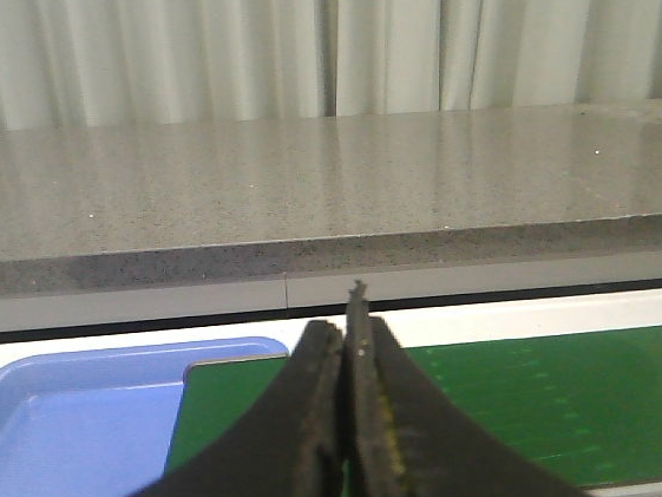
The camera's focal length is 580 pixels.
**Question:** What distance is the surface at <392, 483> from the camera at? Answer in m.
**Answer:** 0.066 m or so.

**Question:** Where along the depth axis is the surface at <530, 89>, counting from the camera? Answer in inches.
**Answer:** Approximately 48.4 in.

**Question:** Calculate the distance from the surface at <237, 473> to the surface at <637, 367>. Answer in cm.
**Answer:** The distance is about 43.5 cm.

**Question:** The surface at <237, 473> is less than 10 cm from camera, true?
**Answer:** Yes

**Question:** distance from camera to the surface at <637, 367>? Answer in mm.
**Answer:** 425 mm from the camera.

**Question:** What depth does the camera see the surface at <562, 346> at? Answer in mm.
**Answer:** It's roughly 457 mm from the lens.

